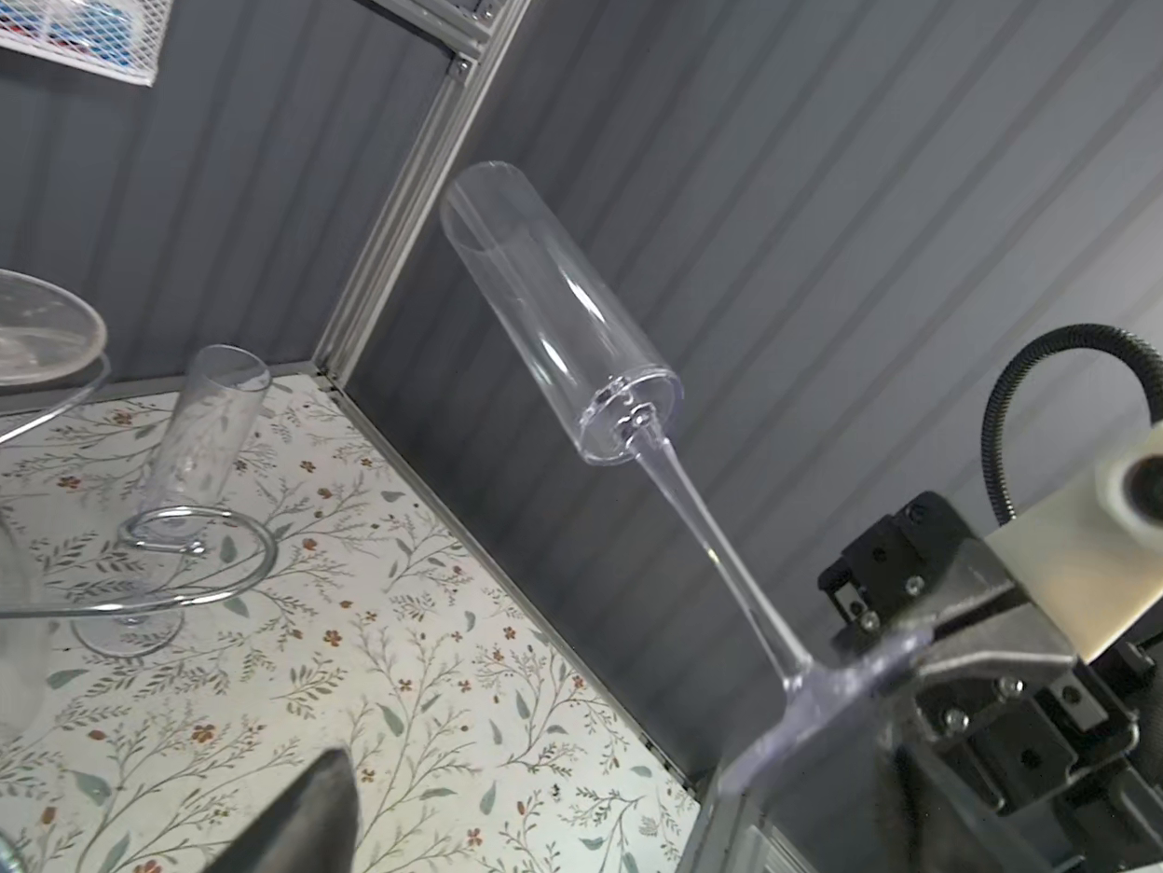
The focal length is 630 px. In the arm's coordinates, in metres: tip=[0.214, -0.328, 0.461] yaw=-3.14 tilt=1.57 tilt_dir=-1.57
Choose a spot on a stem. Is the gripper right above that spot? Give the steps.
Stem: pixel (651, 447)
Where the gripper would land: below the picture
Offset right in the picture ≈ 0.020 m
Offset up in the picture ≈ 0.131 m
Picture right, in the arm's axes = (cos(yaw), sin(yaw)) = (cos(-3.14), sin(-3.14)) = (-1.000, -0.002)
Picture up, in the arm's axes = (-sin(yaw), cos(yaw)) = (0.002, -1.000)
Move = offset right × picture right + offset up × picture up = 0.020 × (-1.000, -0.002) + 0.131 × (0.002, -1.000) = (-0.020, -0.131) m
New position = tip + move = (0.214, -0.328) + (-0.020, -0.131) = (0.194, -0.459) m
Length of the move = √((-0.020)² + (-0.131)²) = 0.133 m
Lined up (within 0.02 m)? 0.133 ≥ 0.02, so no
